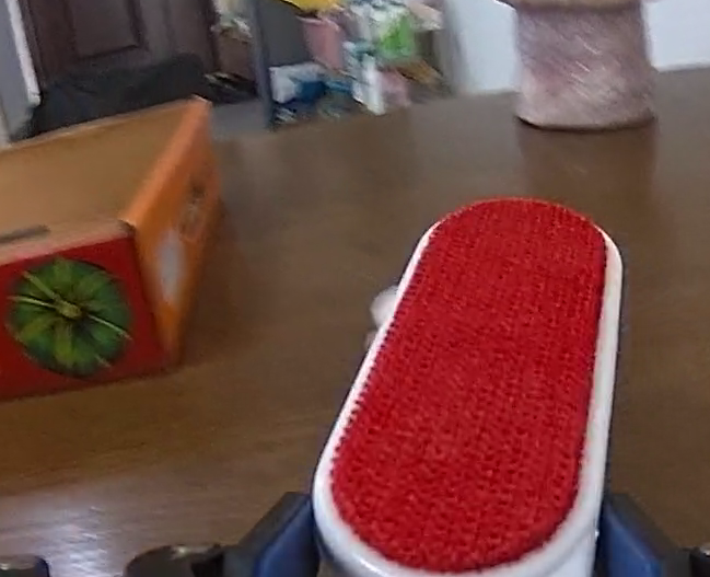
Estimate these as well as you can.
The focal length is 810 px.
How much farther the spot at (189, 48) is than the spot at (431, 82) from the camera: 96.6 inches.
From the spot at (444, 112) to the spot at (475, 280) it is 19.9 inches.
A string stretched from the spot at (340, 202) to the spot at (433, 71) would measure 67.6 inches.
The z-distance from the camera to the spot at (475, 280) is 6.9 inches.
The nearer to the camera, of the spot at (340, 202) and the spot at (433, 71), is the spot at (340, 202).
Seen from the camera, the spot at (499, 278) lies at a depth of 6.9 inches.
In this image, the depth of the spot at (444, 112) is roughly 26.0 inches.
